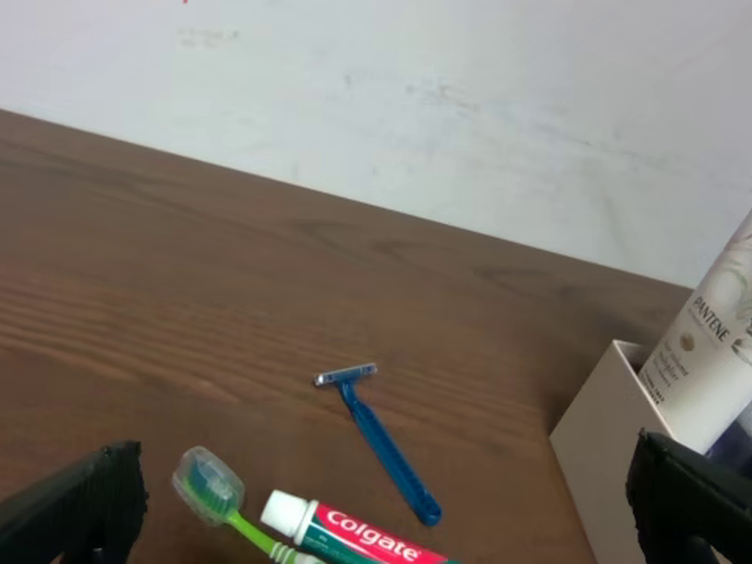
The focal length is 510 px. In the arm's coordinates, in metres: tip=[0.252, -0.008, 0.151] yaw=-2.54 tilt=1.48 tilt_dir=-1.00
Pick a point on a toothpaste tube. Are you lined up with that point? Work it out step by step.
Toothpaste tube: pixel (329, 533)
Spot straight below the gripper: below the image
Gap right in the image ≈ 0.023 m
Gap up in the image ≈ 0.079 m
Image right, in the arm's axes = (cos(yaw), sin(yaw)) = (cos(-2.54), sin(-2.54)) = (-0.824, -0.566)
Image up, in the arm's axes = (-sin(yaw), cos(yaw)) = (0.566, -0.824)
Move = gap right · image right + gap up · image up = 0.023 · (-0.824, -0.566) + 0.079 · (0.566, -0.824) = (0.026, -0.078) m
Goal = tip + move = (0.252, -0.008) + (0.026, -0.078) = (0.278, -0.086) m
Length of the move = √(0.026² + (-0.078)²) = 0.082 m
Lined up (within 0.02 m)? 0.082 ≥ 0.02, so no
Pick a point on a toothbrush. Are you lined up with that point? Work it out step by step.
Toothbrush: pixel (207, 484)
Spot straight below the gripper: below the image
Gap right in the image ≈ -0.039 m
Gap up in the image ≈ 0.093 m
Image right, in the arm's axes = (cos(yaw), sin(yaw)) = (cos(-2.54), sin(-2.54)) = (-0.824, -0.566)
Image up, in the arm's axes = (-sin(yaw), cos(yaw)) = (0.566, -0.824)
Move = gap right · image right + gap up · image up = -0.039 · (-0.824, -0.566) + 0.093 · (0.566, -0.824) = (0.085, -0.055) m
Goal = tip + move = (0.252, -0.008) + (0.085, -0.055) = (0.337, -0.063) m
Length of the move = √(0.085² + (-0.055)²) = 0.101 m
Lined up (within 0.02 m)? 0.101 ≥ 0.02, so no
